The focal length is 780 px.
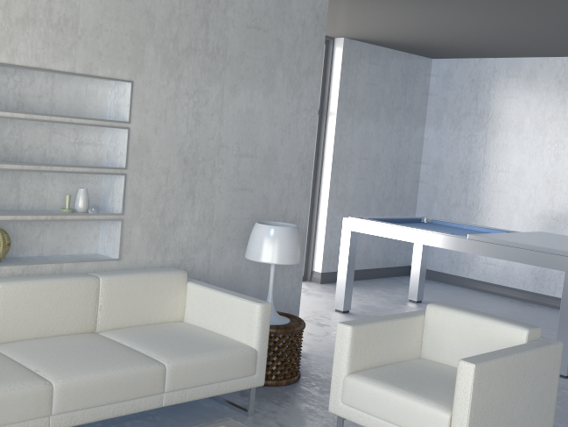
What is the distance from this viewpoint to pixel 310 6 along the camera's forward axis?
200 inches

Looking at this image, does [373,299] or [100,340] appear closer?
[100,340]

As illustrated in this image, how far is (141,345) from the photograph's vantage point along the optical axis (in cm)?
376

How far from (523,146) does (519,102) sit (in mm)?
471

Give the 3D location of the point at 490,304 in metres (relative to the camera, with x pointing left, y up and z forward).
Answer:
(-2.04, -0.90, 7.73)

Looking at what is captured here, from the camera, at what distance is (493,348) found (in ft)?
12.3

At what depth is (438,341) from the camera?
3973mm

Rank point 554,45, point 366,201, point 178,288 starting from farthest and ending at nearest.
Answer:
point 366,201 > point 554,45 > point 178,288

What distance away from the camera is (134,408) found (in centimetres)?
346

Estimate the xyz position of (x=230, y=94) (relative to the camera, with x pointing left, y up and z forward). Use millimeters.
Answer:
(324, 722, 4700)

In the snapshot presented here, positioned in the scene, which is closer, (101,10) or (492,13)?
(101,10)

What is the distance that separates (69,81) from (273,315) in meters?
1.78

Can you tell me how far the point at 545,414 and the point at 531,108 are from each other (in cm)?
496

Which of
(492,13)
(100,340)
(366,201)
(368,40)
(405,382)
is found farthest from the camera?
(366,201)

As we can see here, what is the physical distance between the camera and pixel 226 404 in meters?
4.13

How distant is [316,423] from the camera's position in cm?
400

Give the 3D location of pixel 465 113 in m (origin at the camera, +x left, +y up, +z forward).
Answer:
(-1.99, 1.10, 8.58)

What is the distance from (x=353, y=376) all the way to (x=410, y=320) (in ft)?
1.69

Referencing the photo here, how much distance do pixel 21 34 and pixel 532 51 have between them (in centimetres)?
538

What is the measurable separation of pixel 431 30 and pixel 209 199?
315 centimetres

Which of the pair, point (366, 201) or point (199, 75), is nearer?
point (199, 75)

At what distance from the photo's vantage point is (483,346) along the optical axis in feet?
12.4

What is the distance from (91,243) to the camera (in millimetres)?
4393
